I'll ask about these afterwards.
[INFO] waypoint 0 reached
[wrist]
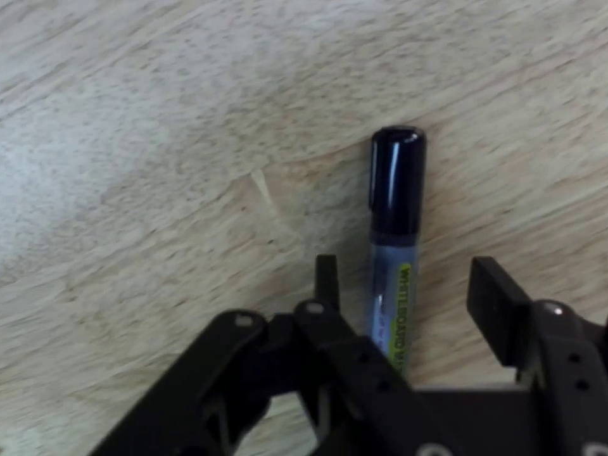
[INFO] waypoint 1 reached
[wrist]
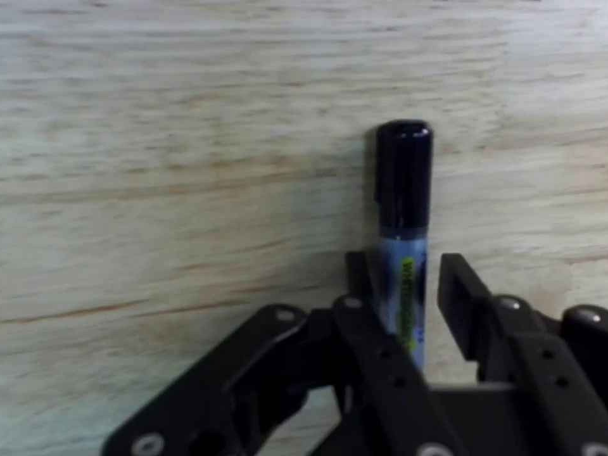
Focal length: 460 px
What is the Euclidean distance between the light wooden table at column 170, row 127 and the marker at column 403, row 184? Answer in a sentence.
It's about 3.0 inches.

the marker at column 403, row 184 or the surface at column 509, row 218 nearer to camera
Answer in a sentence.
Pretty sure it's the marker at column 403, row 184.

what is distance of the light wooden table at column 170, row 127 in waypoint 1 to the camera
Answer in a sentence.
I'd estimate 5.9 inches.

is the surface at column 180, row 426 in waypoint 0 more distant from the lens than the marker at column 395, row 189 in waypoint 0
no

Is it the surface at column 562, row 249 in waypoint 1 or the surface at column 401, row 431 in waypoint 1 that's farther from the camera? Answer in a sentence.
The surface at column 562, row 249 in waypoint 1 is the farther one.

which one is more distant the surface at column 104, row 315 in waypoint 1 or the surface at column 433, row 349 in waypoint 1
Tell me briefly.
Probably the surface at column 433, row 349 in waypoint 1.

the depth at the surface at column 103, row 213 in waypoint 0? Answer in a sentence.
Its depth is about 6.7 inches.

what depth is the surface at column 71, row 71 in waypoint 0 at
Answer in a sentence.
The surface at column 71, row 71 in waypoint 0 sits about 6.2 inches away.

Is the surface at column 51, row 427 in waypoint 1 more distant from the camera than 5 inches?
yes

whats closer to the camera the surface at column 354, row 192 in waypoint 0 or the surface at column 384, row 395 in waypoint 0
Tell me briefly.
Should be the surface at column 384, row 395 in waypoint 0.

